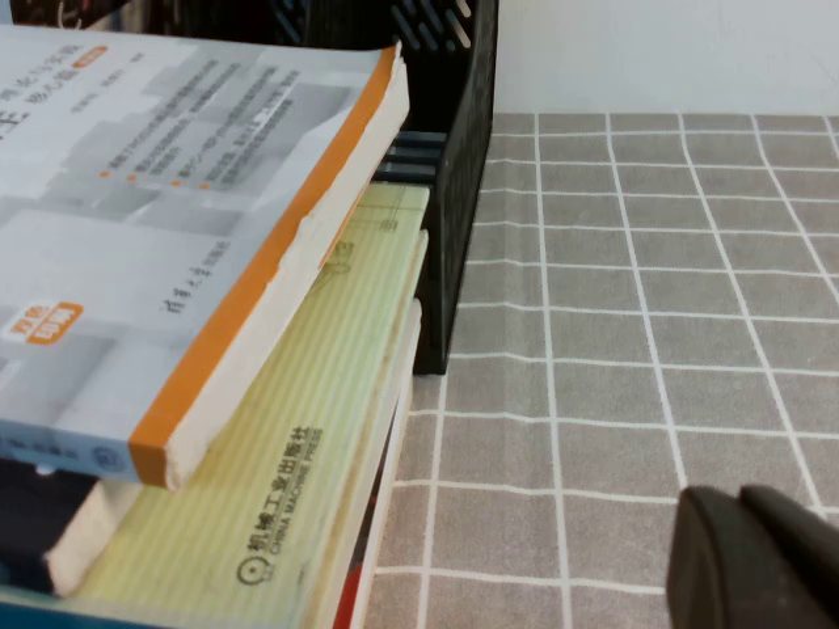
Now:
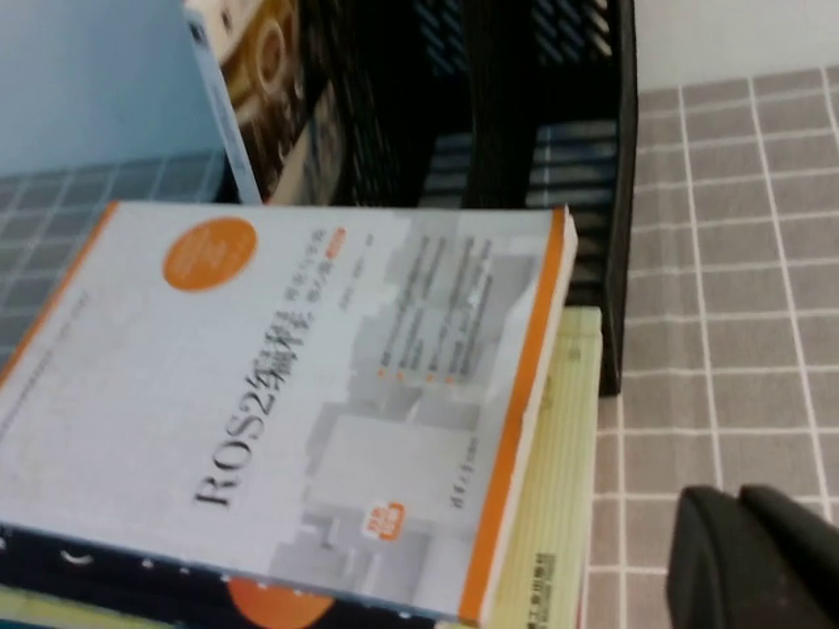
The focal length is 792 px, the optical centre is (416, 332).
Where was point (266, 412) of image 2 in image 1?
out of view
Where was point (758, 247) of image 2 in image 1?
[608, 251]
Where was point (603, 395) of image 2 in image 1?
[426, 371]
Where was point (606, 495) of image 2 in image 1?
[415, 482]
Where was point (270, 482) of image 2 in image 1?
out of view
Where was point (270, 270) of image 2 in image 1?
out of view
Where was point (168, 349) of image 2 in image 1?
out of view
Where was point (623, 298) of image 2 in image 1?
[458, 270]
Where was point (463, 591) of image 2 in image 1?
[145, 411]
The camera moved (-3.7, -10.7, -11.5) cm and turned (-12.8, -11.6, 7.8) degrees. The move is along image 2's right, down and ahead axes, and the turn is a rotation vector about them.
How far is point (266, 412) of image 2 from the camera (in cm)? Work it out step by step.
Match in image 1: out of view, so can't triangulate
Depth by eye ≈ 35.0 cm
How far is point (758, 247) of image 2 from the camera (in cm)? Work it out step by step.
Match in image 1: (608, 251)
Lens distortion: small
With the camera's turn undone = (608, 251) rotated by (12.8, 11.6, -7.8) degrees = (778, 10)
Parallax in y = 10 - 247 = -237 px
Pixels from centre = 10 - 332 = -322 px
Depth = (focal length × move down - pixels from centre × move ahead) / parallax = (792 × (-10.7) - (-322) × (-11.5)) / (-237) = (-8474.4 - 3703) / (-237) = -12177.4 / (-237) = 51.4 cm
